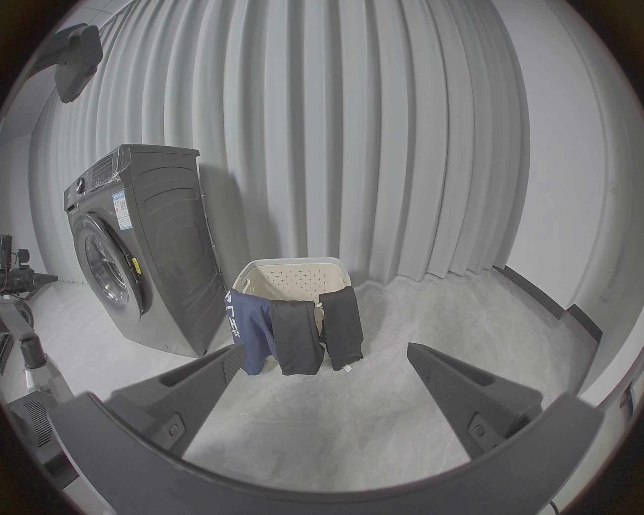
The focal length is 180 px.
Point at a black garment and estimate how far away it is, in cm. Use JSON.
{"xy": [343, 337], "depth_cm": 51.4}
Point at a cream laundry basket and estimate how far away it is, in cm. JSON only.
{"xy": [300, 278], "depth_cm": 74.2}
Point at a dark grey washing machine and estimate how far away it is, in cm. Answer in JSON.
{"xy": [173, 265], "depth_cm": 50.6}
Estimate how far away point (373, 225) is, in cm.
98.8
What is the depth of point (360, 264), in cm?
103.7
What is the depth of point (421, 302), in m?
0.953
